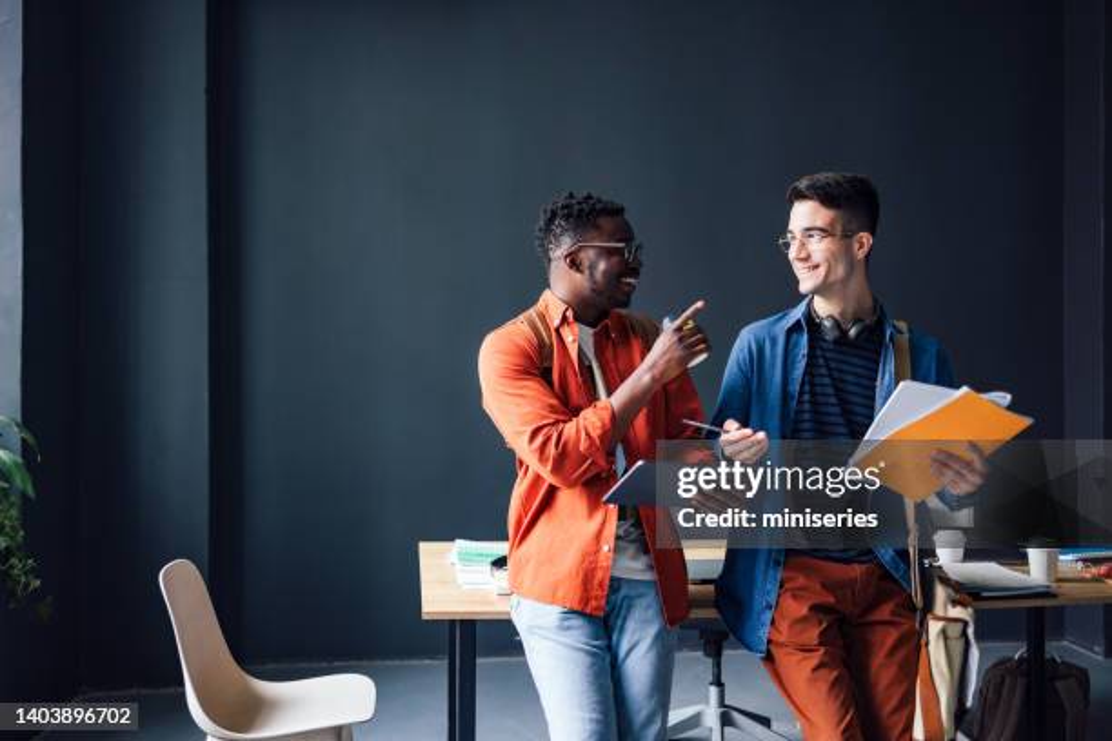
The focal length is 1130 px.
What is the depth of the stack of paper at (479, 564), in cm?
318.1
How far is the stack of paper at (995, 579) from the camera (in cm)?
307.4
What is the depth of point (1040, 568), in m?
3.12
